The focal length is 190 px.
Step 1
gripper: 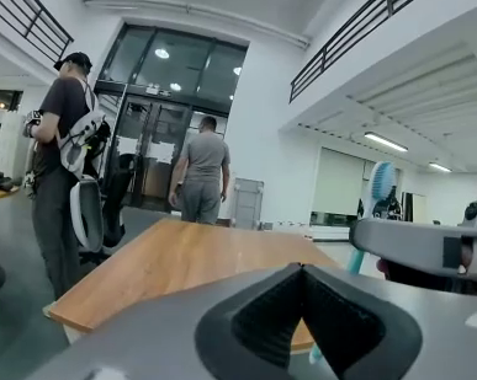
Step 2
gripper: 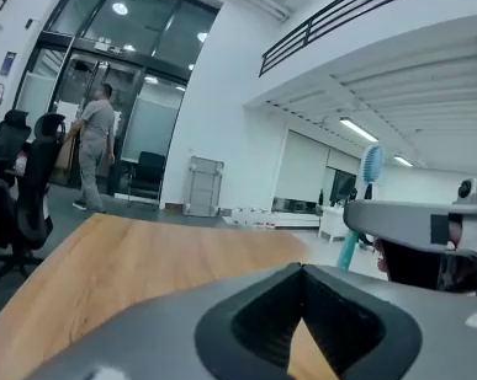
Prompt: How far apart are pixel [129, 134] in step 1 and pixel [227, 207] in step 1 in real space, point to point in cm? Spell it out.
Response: two hundred ninety-four centimetres

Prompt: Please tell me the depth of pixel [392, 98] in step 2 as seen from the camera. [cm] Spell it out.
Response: one hundred ninety-three centimetres

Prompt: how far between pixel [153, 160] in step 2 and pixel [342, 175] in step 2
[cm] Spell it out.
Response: five hundred thirty-three centimetres

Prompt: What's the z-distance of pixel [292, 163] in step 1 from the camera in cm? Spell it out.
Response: four hundred thirty-eight centimetres

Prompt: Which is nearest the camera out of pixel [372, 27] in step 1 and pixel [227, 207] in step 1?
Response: pixel [372, 27] in step 1

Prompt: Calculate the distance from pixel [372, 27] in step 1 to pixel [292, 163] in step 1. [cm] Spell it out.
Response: three hundred thirty-one centimetres

